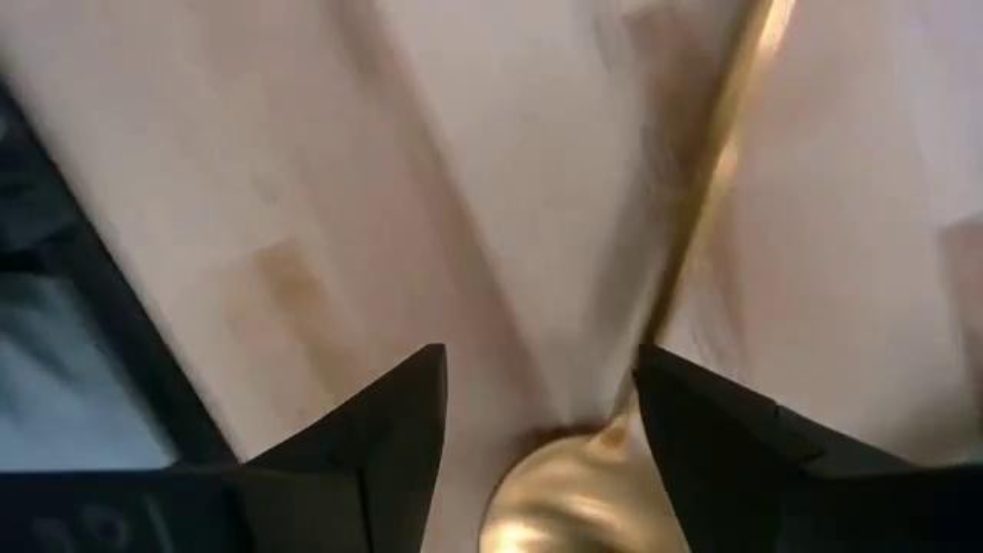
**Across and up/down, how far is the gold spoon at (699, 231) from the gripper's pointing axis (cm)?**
You'd move 3.3 centimeters to the right and 2.7 centimeters up.

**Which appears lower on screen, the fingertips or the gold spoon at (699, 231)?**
The fingertips are lower in the frame.

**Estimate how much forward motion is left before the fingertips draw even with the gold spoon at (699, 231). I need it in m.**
Still 0.009 meters.

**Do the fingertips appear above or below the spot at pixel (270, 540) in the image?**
The fingertips appear above the spot at pixel (270, 540) in the image.

